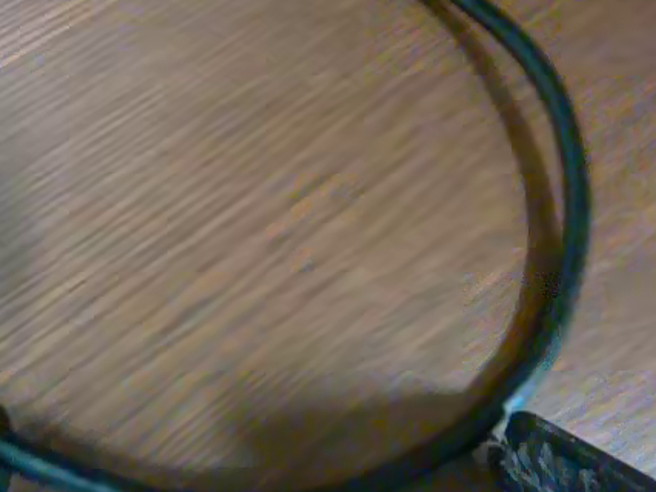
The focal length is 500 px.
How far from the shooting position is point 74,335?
3.86 inches

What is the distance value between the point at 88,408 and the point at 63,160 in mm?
59

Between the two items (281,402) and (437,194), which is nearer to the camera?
(281,402)

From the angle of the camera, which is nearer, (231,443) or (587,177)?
(231,443)

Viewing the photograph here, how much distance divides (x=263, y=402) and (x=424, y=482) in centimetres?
3.4

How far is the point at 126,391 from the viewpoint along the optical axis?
9.5 centimetres

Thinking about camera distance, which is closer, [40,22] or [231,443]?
[231,443]

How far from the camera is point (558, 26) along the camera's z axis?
14.7 centimetres

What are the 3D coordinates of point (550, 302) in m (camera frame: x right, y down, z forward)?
(0.048, 0.012, 0.115)

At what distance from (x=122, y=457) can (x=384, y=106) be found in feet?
0.331

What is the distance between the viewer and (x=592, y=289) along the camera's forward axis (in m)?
0.117

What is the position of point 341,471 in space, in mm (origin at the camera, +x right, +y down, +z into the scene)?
(2, 43, 96)

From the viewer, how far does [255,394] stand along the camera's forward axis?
0.099m

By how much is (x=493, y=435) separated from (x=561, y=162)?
68mm

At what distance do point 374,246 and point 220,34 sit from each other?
72 mm

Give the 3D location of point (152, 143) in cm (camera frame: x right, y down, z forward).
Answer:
(-4.3, -2.5, 11.8)

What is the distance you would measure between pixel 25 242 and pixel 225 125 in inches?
2.14

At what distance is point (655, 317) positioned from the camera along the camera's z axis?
117 millimetres

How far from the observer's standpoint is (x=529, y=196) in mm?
125

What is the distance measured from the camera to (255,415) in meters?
0.097

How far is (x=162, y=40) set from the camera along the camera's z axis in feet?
0.427
